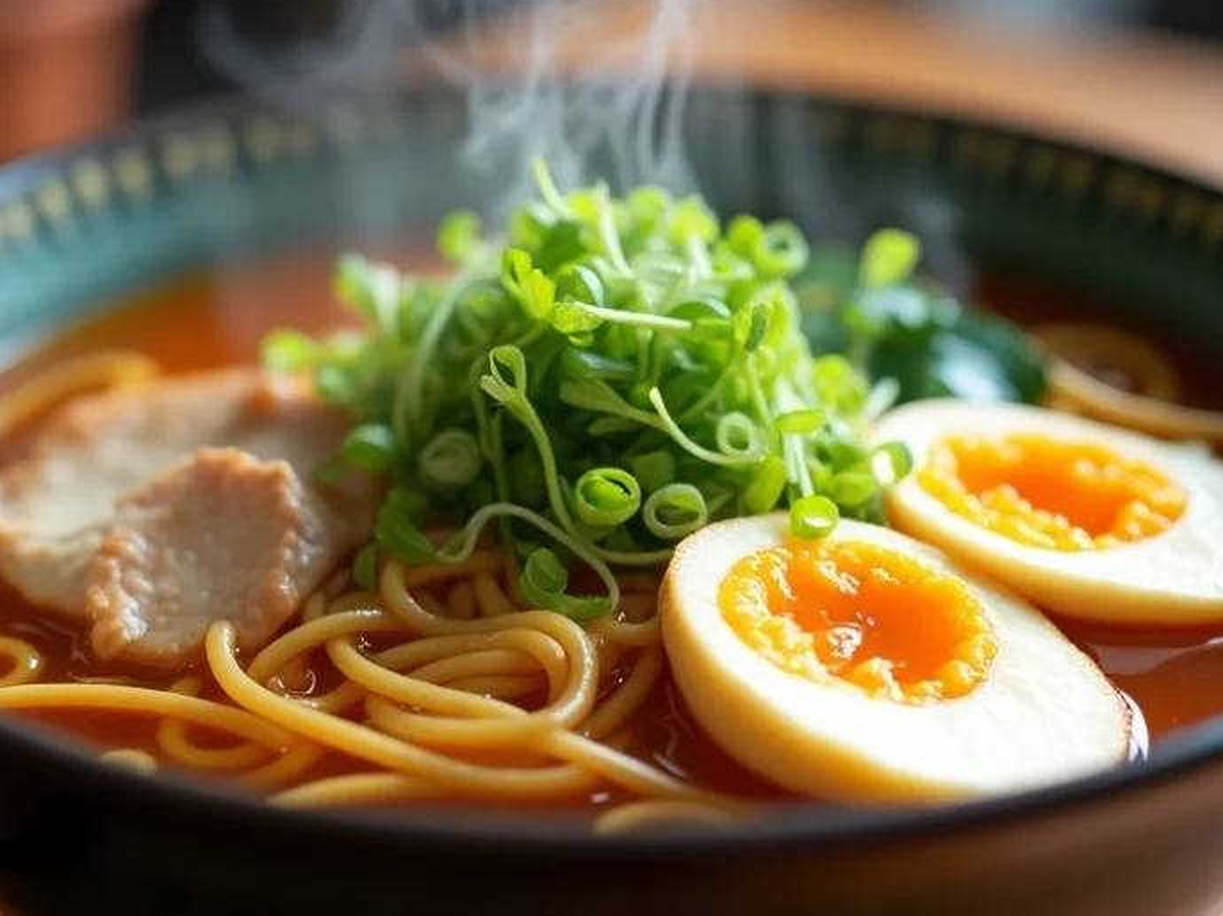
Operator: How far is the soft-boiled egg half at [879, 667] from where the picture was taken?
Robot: It's 34.9 cm away.
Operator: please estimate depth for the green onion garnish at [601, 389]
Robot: The depth is 37.4 cm.
